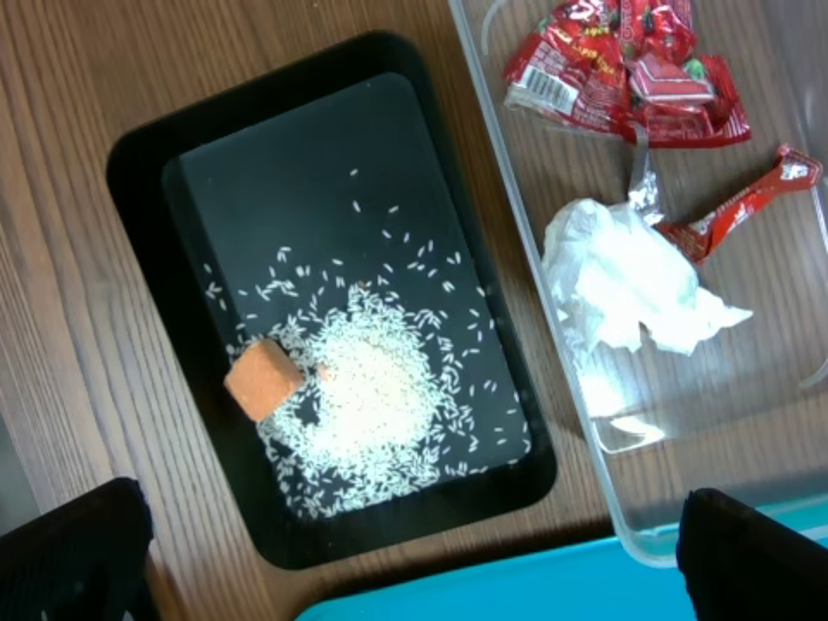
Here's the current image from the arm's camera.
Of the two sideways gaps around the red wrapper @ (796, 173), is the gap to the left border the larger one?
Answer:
yes
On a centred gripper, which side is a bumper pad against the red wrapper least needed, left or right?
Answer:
left
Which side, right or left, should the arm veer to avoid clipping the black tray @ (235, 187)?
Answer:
right
